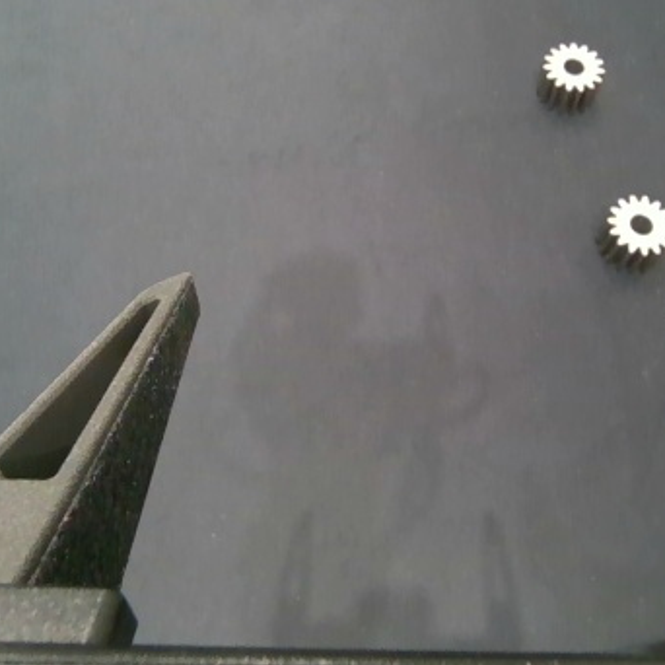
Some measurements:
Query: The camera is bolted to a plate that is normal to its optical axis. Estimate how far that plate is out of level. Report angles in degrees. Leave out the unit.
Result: 19
